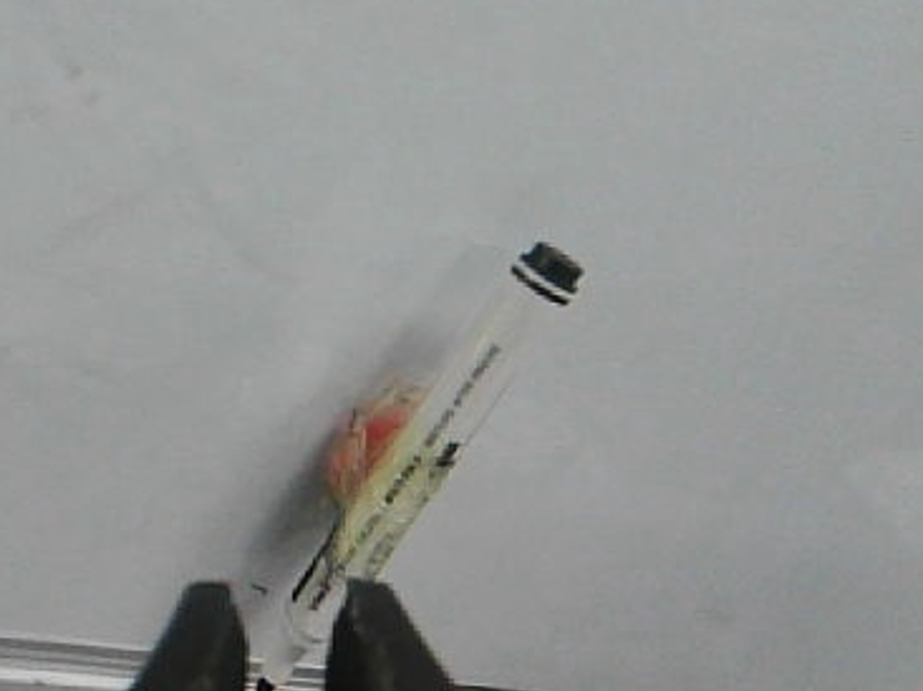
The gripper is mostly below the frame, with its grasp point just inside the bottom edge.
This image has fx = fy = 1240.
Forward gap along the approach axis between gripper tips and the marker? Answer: 16.5 cm
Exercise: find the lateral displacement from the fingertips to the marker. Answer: Right by 3.3 cm
